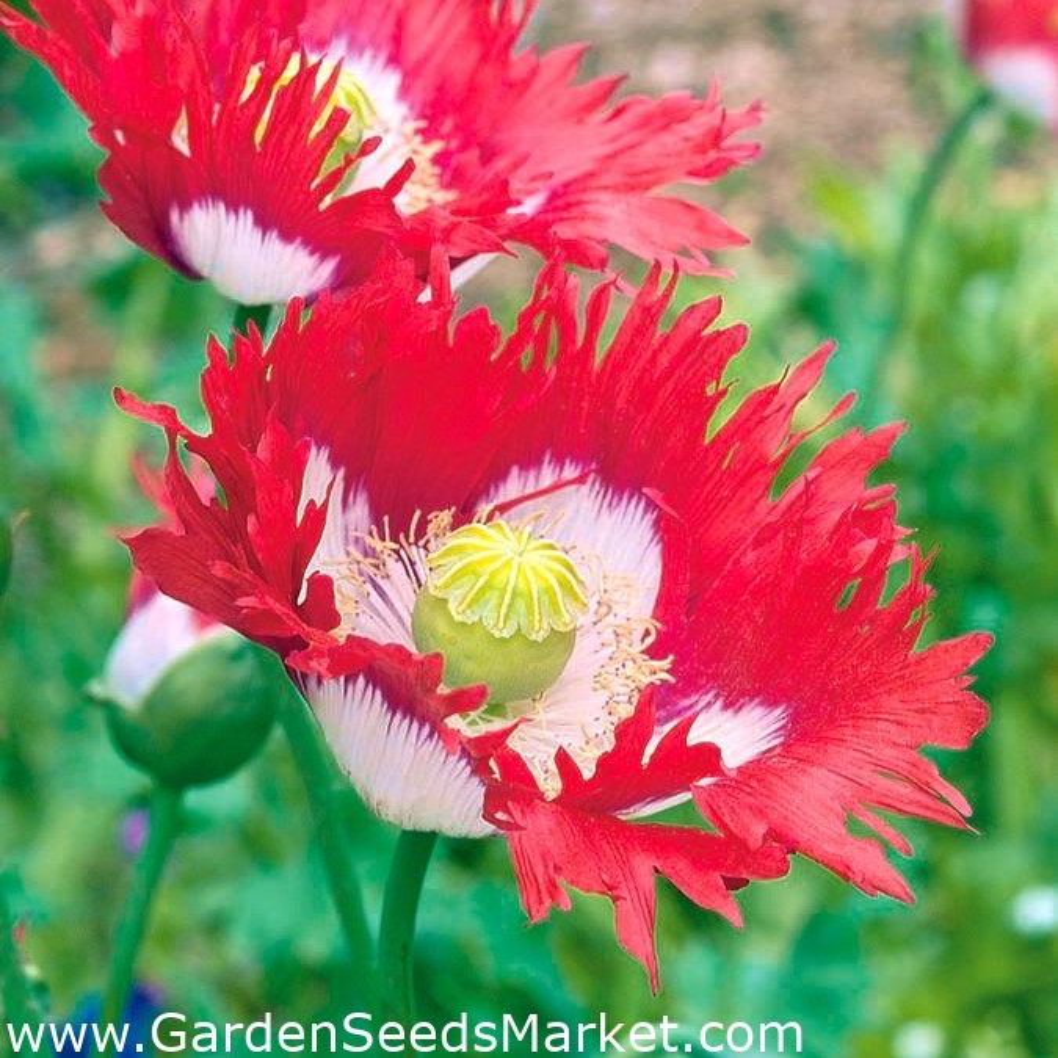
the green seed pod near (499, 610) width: 20 mm
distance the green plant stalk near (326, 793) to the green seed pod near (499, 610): 28 mm
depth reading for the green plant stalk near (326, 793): 328 mm
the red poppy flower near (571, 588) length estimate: 102 mm
